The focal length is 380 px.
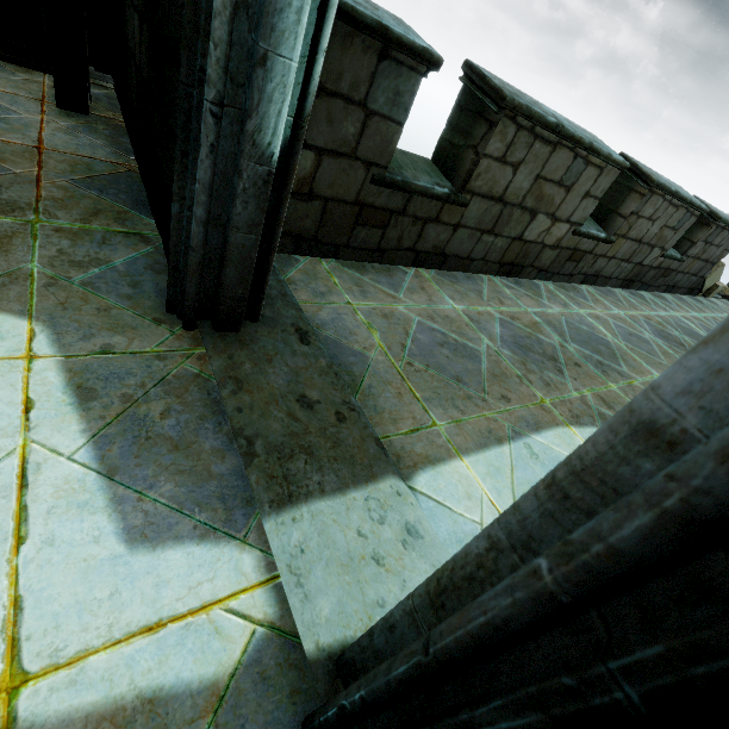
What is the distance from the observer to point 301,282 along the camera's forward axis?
2.92 meters

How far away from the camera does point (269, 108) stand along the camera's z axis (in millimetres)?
1459

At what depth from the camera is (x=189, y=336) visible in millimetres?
2073

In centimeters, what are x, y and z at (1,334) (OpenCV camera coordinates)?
(-158, -13, 168)

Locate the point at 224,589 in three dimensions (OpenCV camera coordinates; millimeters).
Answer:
(-464, 745, 1278)

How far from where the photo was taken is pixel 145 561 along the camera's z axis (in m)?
1.26

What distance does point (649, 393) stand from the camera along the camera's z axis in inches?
18.1

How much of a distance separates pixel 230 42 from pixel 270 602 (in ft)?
6.39

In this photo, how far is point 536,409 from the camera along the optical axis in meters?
2.81

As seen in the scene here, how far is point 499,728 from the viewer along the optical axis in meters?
0.49

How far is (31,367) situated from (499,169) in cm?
381

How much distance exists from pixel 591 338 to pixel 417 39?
3.46 metres

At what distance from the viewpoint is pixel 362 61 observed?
95.6 inches

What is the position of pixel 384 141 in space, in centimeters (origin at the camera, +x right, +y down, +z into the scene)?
(15, -169, 287)

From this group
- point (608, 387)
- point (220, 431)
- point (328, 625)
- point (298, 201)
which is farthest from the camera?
point (608, 387)

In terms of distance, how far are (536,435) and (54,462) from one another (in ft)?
8.41

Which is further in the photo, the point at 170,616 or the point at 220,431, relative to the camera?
the point at 220,431

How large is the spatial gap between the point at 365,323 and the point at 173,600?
2.02m

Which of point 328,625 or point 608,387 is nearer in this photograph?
point 328,625

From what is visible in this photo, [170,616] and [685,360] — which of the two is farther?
[170,616]

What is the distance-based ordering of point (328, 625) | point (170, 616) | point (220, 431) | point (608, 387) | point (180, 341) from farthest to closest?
point (608, 387) > point (180, 341) > point (220, 431) > point (328, 625) > point (170, 616)

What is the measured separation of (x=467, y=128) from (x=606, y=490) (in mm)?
3815

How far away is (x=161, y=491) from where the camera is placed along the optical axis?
1433 millimetres
